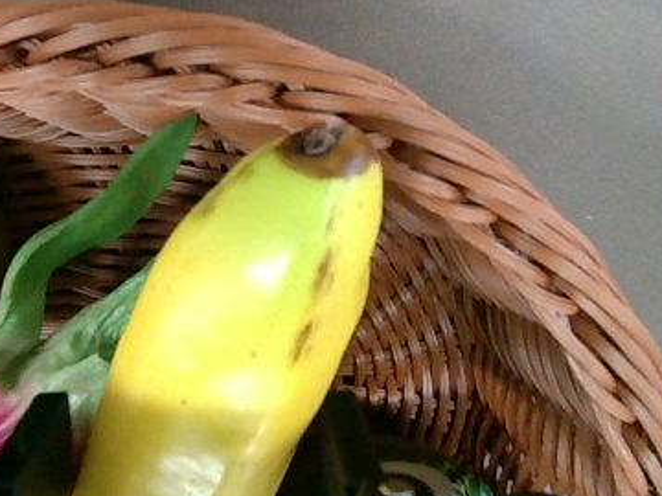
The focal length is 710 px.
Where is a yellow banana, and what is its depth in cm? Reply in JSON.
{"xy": [239, 331], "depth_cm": 10.9}
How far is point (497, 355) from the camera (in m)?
0.179
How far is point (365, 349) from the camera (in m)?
0.199
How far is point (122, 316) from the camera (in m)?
0.152
